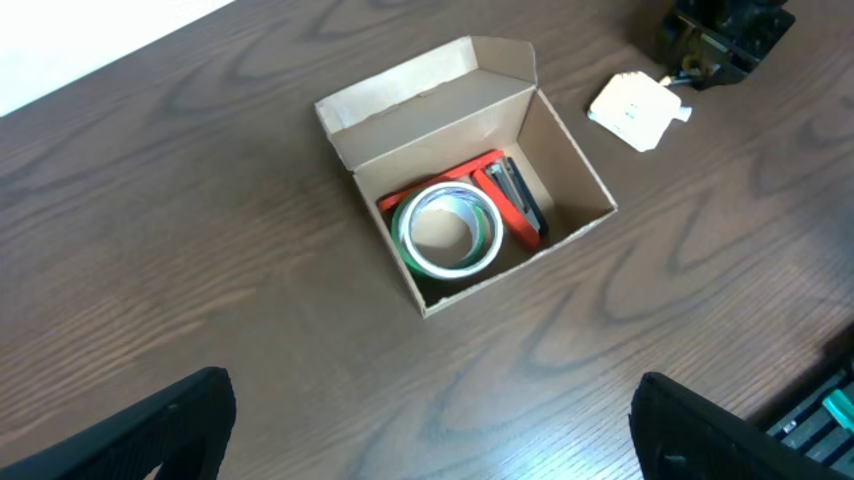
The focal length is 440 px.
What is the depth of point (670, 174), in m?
0.49
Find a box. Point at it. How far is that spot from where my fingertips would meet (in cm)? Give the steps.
Where the fingertips would meet: at (424, 394), depth ≈ 9.5 cm
Box: at (455, 106), depth ≈ 42.8 cm
Ahead = object depth − fingertip depth = 42.8 − 9.5 = 33.3 cm
Right of the fingertips ≈ 2.7 cm
Down from the fingertips ≈ -16.7 cm
Distance = √(ahead² + right² + down²) = √(33.3² + 2.7² + (-16.7)²) = 37.4 cm
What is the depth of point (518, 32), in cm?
54.0
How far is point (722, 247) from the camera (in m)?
0.47
